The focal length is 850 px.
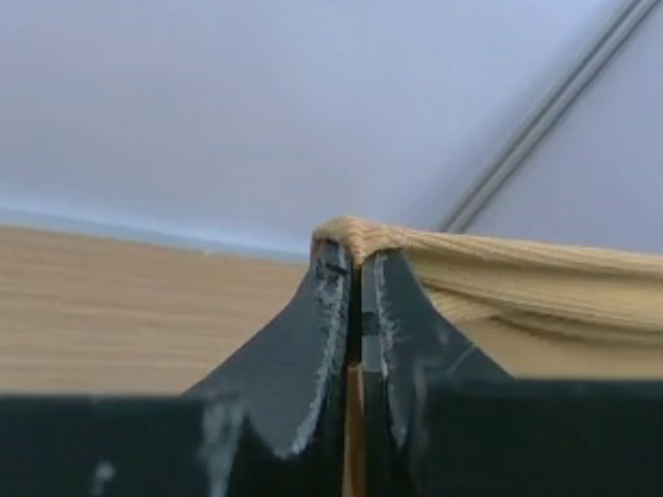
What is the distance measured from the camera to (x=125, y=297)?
906 mm

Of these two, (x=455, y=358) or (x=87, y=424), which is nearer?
(x=87, y=424)

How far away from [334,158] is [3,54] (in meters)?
0.41

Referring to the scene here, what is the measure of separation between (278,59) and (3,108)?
0.28 m

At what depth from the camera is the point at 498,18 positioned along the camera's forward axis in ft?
3.19

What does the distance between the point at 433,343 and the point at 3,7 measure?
2.436 ft

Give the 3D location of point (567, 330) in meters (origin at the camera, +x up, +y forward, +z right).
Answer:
(-0.022, 0.226, 0.063)

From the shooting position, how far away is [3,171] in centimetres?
86.9

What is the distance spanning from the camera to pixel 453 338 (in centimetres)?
9.6

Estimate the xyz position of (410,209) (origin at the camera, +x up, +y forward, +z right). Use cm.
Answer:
(5.6, 118.7, 11.1)

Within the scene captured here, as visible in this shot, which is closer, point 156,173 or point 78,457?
point 78,457

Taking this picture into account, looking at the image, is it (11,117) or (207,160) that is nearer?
(11,117)

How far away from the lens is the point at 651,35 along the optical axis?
101.7 centimetres

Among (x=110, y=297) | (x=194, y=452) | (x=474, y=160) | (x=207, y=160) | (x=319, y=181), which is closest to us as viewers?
(x=194, y=452)

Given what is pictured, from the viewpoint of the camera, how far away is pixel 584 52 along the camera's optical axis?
3.521 ft

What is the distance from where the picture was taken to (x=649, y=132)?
39.89 inches

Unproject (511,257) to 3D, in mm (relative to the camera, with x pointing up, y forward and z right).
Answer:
(-2, 208, 44)

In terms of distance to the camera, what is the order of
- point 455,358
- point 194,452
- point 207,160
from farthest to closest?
point 207,160
point 455,358
point 194,452

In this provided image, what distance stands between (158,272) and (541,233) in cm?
50.6

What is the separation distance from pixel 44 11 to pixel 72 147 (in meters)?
0.17

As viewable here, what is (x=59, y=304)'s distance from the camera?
850 mm

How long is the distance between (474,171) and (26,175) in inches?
23.33

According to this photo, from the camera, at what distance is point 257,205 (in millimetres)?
1055
